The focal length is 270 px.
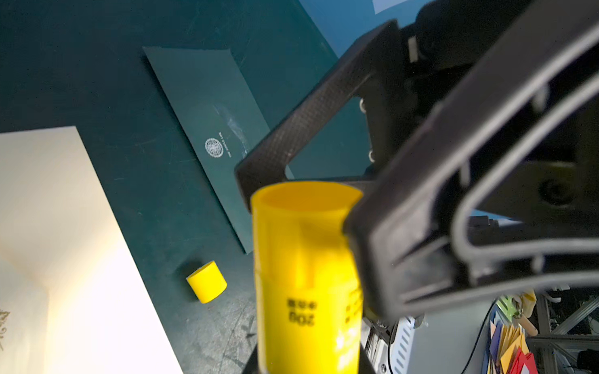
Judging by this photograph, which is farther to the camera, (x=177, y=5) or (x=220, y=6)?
(x=220, y=6)

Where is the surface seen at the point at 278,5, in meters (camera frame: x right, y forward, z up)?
(-0.034, 0.432, 0.272)

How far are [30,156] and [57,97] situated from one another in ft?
0.165

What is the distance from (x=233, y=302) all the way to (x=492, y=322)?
599 millimetres

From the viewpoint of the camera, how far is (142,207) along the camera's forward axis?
23.3cm

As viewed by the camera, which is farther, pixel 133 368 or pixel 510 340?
pixel 510 340

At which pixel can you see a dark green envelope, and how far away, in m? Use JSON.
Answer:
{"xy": [214, 115], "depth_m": 0.300}

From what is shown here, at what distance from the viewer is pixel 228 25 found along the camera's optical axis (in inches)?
13.87

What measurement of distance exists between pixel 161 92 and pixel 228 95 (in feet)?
0.237

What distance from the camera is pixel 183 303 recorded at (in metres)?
0.233

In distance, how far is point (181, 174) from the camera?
0.261 meters

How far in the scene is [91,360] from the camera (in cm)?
18.8

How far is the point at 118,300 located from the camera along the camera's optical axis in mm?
206

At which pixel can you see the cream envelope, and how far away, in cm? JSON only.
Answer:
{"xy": [29, 240], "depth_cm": 18.6}

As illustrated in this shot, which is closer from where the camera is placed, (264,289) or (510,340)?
(264,289)

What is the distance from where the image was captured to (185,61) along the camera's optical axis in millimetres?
297

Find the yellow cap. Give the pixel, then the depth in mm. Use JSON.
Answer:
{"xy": [207, 281], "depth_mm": 232}

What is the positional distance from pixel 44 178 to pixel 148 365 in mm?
148

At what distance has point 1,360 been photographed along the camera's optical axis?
6.46 inches

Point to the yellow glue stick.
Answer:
(303, 283)

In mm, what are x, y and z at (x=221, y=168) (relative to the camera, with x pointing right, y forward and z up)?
(-81, 287, 18)
